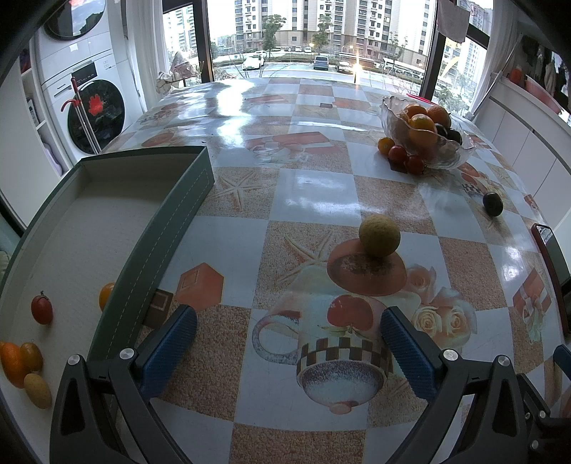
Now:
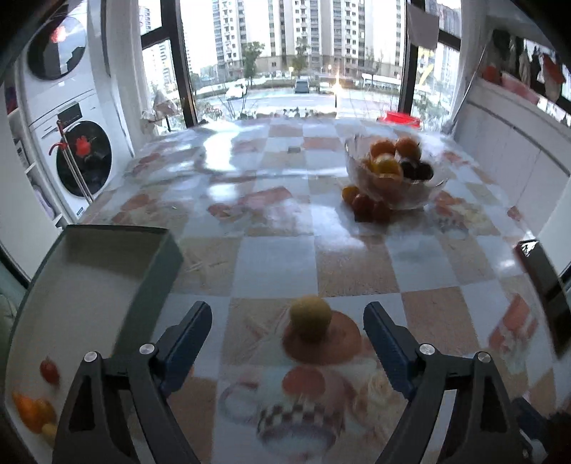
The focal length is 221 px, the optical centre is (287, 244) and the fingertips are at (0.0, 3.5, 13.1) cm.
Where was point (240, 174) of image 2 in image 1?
[273, 118]
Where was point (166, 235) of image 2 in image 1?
[202, 151]
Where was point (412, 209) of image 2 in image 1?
[443, 170]
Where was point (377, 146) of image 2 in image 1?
[411, 108]
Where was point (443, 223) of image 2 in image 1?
[469, 189]
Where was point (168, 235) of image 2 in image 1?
[204, 151]
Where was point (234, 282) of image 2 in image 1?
[272, 206]
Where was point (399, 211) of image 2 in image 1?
[431, 169]
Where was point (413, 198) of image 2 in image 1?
[444, 160]
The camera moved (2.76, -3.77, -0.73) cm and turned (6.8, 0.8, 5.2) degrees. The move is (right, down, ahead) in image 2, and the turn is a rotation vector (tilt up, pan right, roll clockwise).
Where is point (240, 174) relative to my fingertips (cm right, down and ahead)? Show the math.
In image 1: (273, 118)
Lens distortion: too large to triangulate
Estimated depth ~ 28.5 cm
Right of the camera ~ -6.4 cm
Down from the camera ~ -9.6 cm
Offset = (right, down, depth) - fingertips = (-6.4, -9.6, 28.5) - (0.0, 3.5, 13.1) = (-6.4, -13.1, 15.4) cm
Between the fingers? no
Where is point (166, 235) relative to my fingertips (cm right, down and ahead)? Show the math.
In image 1: (202, 151)
Lens distortion: too large to triangulate
Estimated depth ~ 15.9 cm
Right of the camera ~ -9.8 cm
Down from the camera ~ -0.7 cm
Offset = (right, down, depth) - fingertips = (-9.8, -0.7, 15.9) - (0.0, 3.5, 13.1) = (-9.8, -4.2, 2.8) cm
Between the fingers? no
